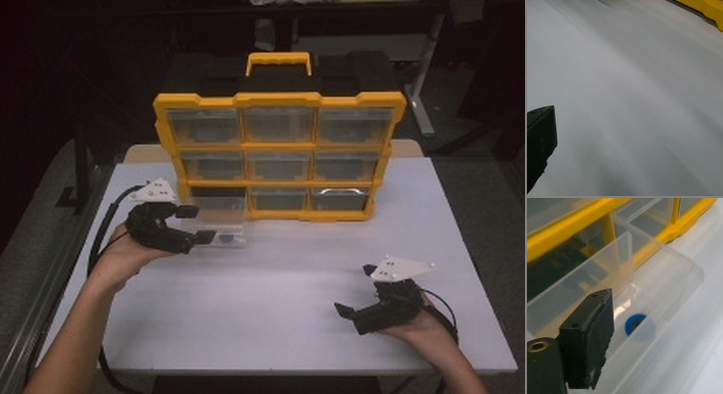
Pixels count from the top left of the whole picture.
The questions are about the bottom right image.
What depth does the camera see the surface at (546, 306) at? 16.5 cm
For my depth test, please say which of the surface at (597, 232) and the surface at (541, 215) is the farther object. The surface at (597, 232)
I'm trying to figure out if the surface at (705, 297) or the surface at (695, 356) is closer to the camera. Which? The surface at (695, 356)
